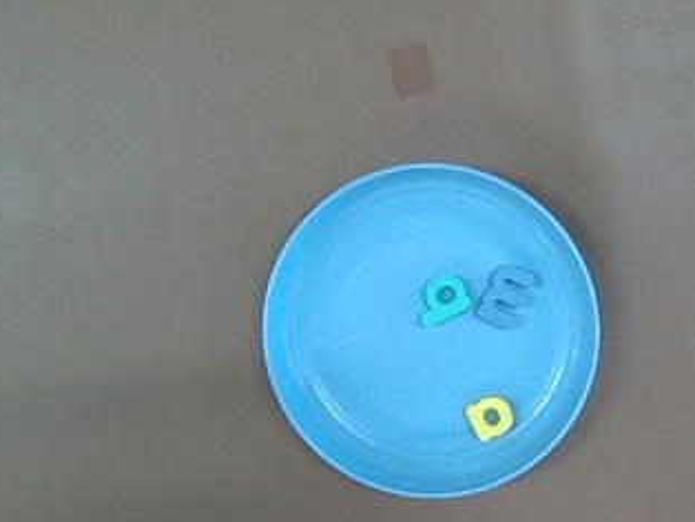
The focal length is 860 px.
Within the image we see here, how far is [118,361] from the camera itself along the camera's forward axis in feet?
1.842

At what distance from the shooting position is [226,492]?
0.555m

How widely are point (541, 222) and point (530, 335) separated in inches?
2.72

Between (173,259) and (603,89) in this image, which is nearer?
(603,89)

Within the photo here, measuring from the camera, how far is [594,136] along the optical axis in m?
0.499

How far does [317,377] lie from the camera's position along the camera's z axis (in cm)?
53.0

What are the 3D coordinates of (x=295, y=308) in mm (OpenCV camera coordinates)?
(-29, 29, 522)

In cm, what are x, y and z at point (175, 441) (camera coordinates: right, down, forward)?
(-10.6, 11.4, 55.8)

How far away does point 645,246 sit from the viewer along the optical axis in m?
0.498

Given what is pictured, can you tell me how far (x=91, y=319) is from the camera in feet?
1.846

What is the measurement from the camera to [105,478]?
0.568 meters

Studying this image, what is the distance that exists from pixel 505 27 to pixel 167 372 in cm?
29.6

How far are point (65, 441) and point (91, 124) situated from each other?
19.9 cm

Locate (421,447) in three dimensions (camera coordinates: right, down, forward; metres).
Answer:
(0.046, 0.115, 0.522)

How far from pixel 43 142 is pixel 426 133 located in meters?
0.234

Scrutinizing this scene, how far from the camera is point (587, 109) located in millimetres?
499

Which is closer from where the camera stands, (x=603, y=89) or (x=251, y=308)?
(x=603, y=89)

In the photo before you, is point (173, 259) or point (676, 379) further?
point (173, 259)

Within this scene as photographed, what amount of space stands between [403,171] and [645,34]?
0.164 metres

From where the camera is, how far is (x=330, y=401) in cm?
52.9

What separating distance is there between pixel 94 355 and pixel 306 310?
0.141 meters
